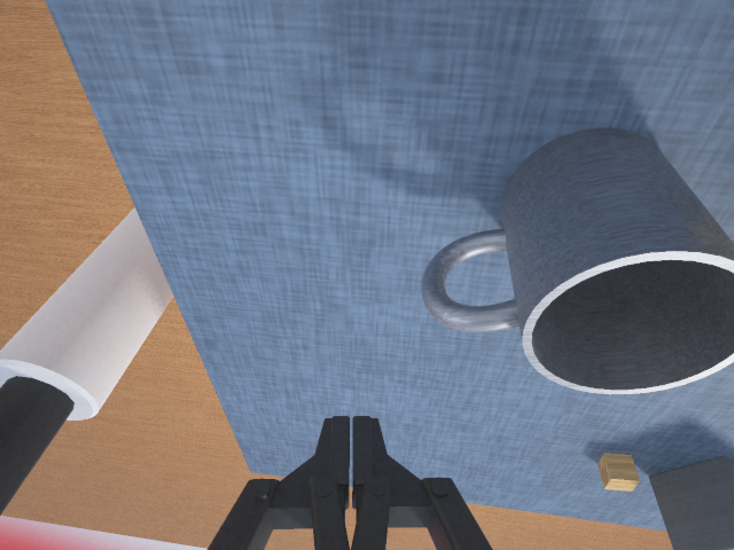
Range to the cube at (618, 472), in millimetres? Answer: approx. 327 mm
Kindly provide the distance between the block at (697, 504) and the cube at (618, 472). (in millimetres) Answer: approx. 57 mm
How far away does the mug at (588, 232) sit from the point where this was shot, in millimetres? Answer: approx. 130 mm
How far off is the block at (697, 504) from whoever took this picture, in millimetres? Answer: approx. 316 mm
